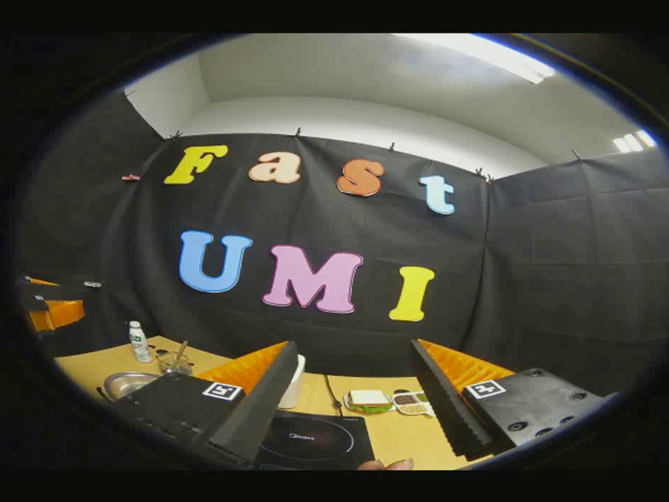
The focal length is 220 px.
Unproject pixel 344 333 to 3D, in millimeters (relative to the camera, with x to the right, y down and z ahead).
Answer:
(36, 378, 818)

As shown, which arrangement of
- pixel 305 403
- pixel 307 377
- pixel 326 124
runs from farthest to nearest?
pixel 326 124 → pixel 307 377 → pixel 305 403

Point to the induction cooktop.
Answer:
(313, 441)

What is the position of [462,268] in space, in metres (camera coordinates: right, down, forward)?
(0.620, 0.087, 0.918)

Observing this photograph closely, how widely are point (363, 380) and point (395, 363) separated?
0.629 ft

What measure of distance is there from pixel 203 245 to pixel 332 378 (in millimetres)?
852

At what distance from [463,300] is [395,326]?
1.261ft

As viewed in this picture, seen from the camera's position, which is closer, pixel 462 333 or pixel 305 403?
pixel 305 403

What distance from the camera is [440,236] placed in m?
0.94

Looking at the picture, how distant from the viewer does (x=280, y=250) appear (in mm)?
852

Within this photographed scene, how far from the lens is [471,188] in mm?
998

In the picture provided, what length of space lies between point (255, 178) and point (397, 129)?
90.1cm

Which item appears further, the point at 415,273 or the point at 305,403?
the point at 415,273

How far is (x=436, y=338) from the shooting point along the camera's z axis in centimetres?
85.9

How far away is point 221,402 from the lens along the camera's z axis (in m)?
0.05

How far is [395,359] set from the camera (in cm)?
83.0

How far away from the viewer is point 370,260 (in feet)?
2.89

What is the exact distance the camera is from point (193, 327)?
2.549 feet
